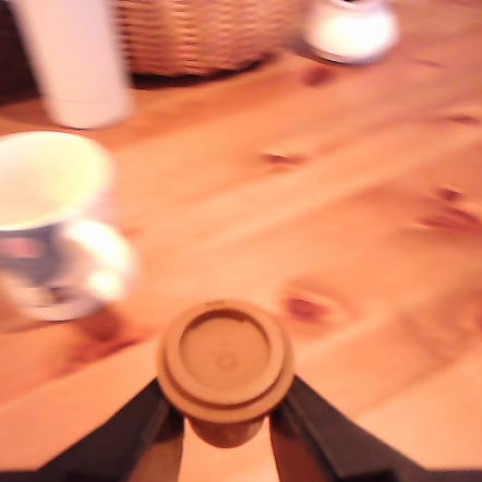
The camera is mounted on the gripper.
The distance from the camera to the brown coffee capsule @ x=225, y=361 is 10.7cm.
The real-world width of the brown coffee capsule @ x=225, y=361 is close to 3.0cm.
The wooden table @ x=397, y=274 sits 29.7cm from the camera.
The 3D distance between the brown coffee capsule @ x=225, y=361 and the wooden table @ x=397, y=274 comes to 22.2cm.
